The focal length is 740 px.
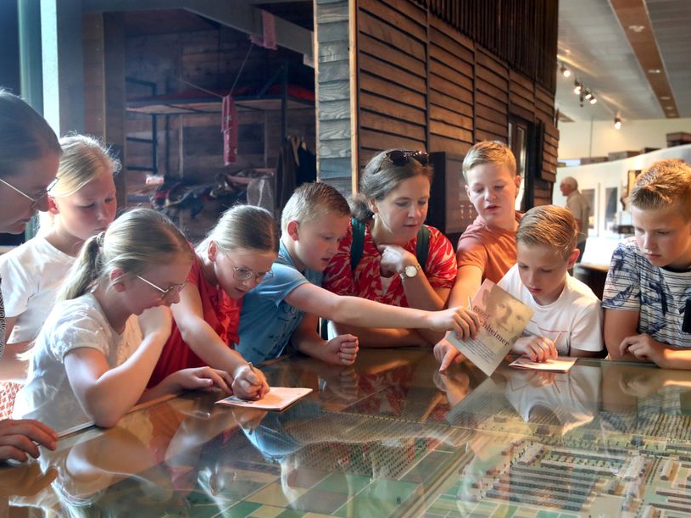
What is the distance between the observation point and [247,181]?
745 centimetres

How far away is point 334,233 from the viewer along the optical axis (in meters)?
2.31

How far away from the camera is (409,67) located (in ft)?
16.7

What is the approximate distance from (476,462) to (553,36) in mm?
9876

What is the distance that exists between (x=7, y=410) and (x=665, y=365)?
1.93 meters

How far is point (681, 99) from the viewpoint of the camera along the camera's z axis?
17.7 metres

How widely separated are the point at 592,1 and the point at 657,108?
433 inches

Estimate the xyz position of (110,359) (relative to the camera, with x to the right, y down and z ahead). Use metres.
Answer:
(-0.58, 0.25, 1.81)

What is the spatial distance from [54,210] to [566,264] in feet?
5.42

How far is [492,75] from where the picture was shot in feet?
24.8

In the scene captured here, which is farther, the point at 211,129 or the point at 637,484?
the point at 211,129

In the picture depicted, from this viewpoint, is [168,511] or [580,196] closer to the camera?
[168,511]

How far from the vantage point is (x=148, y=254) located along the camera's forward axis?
173cm

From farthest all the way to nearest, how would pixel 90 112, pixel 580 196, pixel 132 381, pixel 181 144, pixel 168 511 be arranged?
pixel 580 196
pixel 181 144
pixel 90 112
pixel 132 381
pixel 168 511

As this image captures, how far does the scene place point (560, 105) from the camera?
1864 centimetres

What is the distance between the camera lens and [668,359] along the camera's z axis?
6.96ft

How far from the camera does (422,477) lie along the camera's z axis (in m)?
1.18

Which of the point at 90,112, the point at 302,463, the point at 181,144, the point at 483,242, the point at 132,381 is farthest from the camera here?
the point at 181,144

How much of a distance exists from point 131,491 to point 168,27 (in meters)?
7.06

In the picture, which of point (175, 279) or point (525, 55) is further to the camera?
point (525, 55)

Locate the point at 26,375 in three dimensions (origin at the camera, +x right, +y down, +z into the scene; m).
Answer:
(-0.89, 0.32, 2.05)

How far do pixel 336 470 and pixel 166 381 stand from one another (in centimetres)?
75

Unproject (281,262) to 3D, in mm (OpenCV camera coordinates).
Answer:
(-205, 11, 2375)
